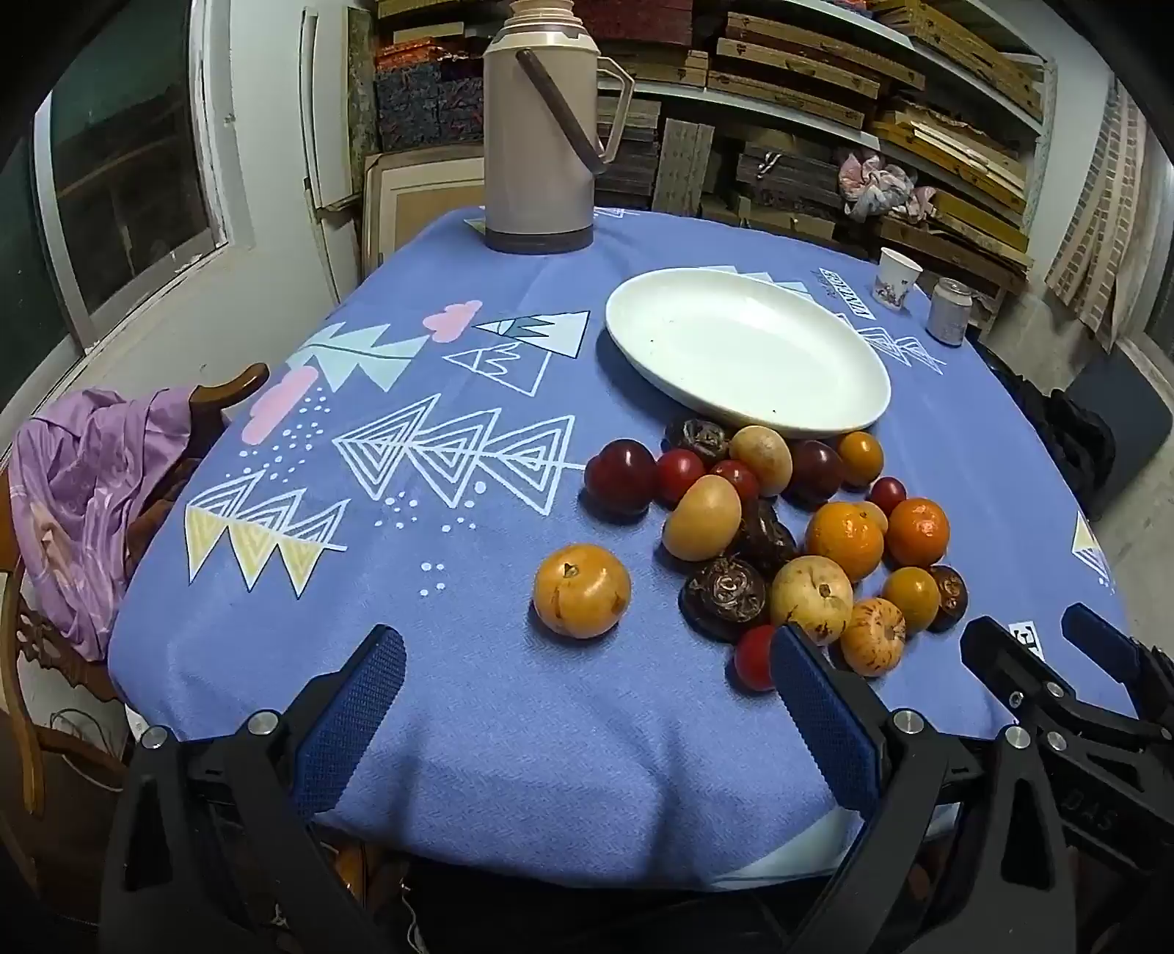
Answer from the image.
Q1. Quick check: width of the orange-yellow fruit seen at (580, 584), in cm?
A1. I'd estimate 4.2 cm.

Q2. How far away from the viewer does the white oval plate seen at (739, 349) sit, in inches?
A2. Approximately 14.8 in.

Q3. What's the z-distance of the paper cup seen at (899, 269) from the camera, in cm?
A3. 48.3 cm.

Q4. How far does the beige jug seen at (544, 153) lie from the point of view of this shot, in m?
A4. Approximately 0.432 m.

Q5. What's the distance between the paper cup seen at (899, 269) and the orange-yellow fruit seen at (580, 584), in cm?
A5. Straight line: 66.1 cm.

